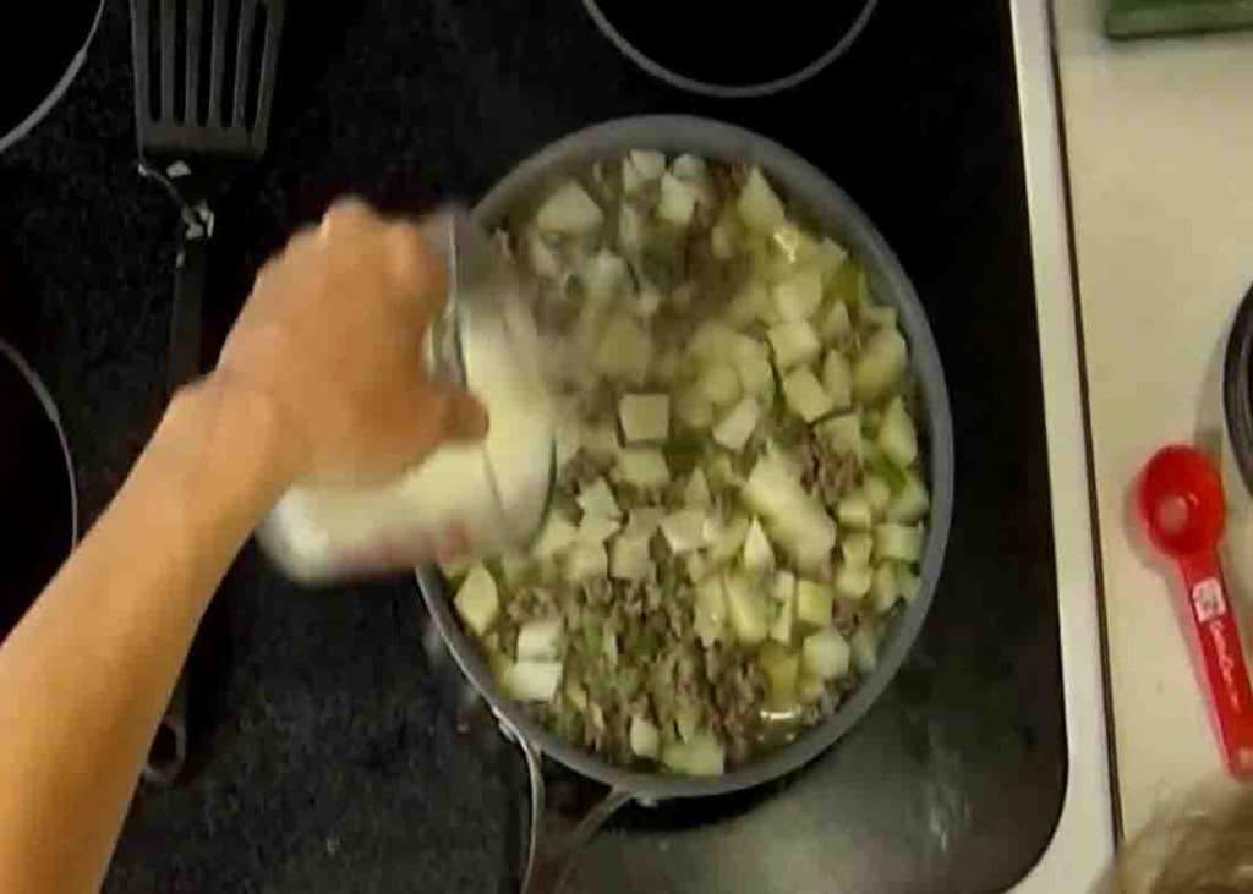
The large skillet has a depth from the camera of 4.4ft.
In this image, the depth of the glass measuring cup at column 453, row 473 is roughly 4.1ft.
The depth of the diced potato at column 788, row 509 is 4.3ft.
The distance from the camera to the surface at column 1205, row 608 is 4.4ft.
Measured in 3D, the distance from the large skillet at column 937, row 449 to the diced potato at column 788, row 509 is 0.2ft.
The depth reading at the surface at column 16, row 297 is 4.4ft.
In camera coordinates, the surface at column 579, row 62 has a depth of 4.6ft.
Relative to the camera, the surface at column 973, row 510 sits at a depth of 4.5ft.
